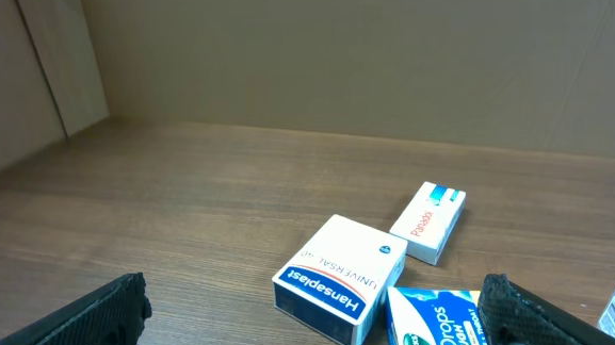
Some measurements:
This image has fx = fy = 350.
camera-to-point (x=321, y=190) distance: 46.6 cm.
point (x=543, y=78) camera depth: 50.8 cm.
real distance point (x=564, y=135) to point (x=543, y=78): 10.8 cm.
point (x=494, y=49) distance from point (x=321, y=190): 33.3 cm.
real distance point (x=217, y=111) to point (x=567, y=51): 57.0 cm.
